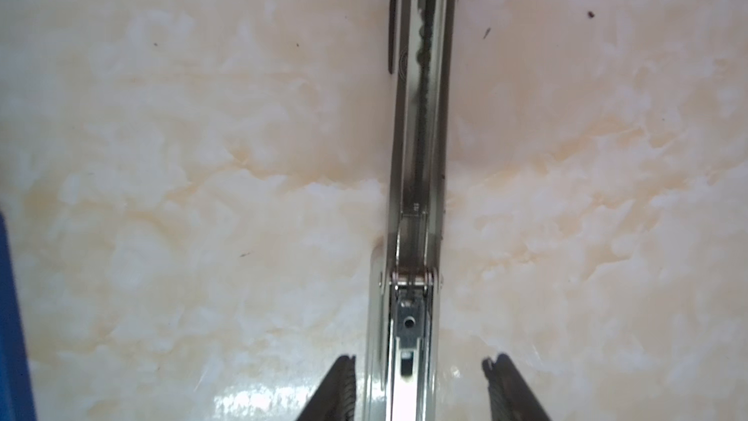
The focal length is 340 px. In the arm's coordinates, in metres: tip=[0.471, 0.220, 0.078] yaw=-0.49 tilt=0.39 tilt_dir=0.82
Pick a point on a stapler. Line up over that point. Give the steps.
Stapler: pixel (419, 115)
Going straight down, the gripper lands at: (407, 309)
Gap right in the image: about 0.005 m
Gap up in the image: about 0.071 m
Image right, in the arm's axes = (cos(yaw), sin(yaw)) = (cos(-0.49), sin(-0.49)) = (0.882, -0.471)
Image up, in the arm's axes = (-sin(yaw), cos(yaw)) = (0.471, 0.882)
Move = gap right * image right + gap up * image up = 0.005 * (0.882, -0.471) + 0.071 * (0.471, 0.882) = (0.038, 0.060) m
Target = tip + move = (0.471, 0.220) + (0.038, 0.060) = (0.509, 0.280) m
Distance to move = sqrt(0.038^2 + 0.060^2) = 0.071 m
Lined up to begin with (within 0.02 m)? 0.071 >= 0.02, so no
